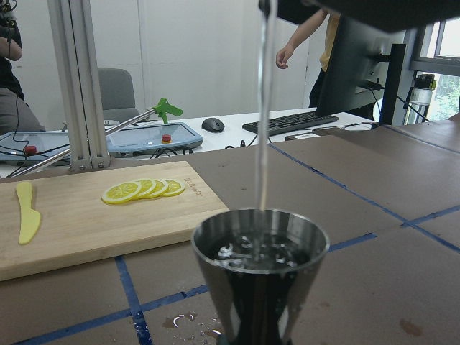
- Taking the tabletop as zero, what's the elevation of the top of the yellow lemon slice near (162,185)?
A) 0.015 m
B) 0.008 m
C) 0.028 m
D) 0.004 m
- C)
